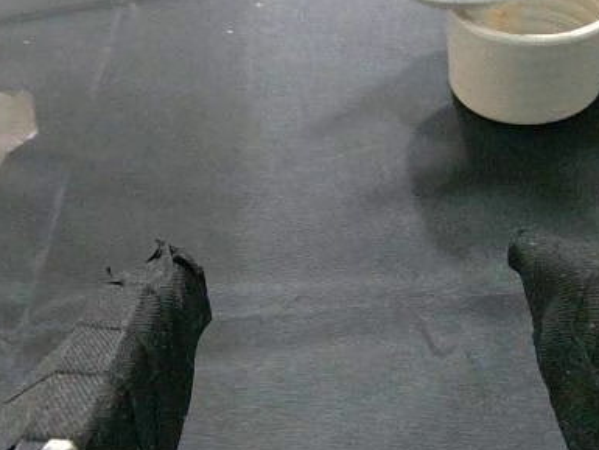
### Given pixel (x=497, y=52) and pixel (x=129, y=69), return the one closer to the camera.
pixel (x=497, y=52)

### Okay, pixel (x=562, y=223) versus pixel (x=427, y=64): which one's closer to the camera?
pixel (x=562, y=223)

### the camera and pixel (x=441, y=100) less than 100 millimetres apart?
No

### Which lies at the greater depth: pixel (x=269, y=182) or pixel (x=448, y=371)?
pixel (x=269, y=182)

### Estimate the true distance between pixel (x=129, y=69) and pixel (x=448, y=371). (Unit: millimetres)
202

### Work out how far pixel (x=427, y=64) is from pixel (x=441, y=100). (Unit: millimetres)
25

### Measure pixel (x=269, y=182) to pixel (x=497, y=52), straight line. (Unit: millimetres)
88

